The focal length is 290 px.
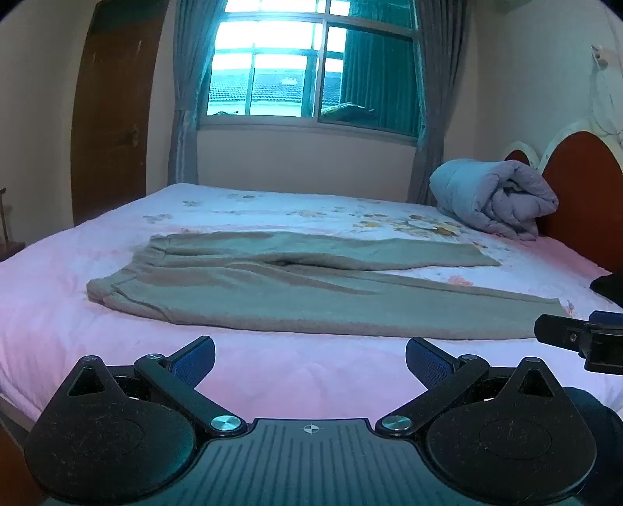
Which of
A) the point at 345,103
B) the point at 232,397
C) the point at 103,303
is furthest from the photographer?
the point at 345,103

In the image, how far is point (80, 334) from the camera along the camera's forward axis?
272mm

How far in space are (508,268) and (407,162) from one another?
4.807 ft

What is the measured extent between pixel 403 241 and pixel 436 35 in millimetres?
1893

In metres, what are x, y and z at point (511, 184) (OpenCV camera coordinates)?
(0.868, -0.367, 1.000)

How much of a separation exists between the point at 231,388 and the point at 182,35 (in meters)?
2.12

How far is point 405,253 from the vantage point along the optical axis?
0.65 meters

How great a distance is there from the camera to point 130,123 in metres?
1.62

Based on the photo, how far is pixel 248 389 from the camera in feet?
0.83

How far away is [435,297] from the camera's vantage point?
474 mm

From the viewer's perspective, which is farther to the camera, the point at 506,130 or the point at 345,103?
the point at 345,103

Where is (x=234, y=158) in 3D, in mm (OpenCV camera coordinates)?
(-507, -746, 1814)

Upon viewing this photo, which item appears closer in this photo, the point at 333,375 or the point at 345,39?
the point at 333,375

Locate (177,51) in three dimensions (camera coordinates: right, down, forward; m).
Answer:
(-0.870, -1.432, 1.367)

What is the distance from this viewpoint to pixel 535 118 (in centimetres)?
112.0

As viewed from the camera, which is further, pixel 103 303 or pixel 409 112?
pixel 409 112

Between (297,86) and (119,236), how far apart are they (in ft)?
5.62

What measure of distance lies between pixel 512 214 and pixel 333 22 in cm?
176.3

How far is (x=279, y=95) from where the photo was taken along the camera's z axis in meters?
1.79

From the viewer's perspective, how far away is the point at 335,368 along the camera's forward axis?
29.2cm

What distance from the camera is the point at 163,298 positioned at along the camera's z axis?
1.178 ft

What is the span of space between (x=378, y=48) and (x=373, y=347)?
2.23 meters

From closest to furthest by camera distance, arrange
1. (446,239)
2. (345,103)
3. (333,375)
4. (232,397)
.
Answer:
(232,397) < (333,375) < (446,239) < (345,103)
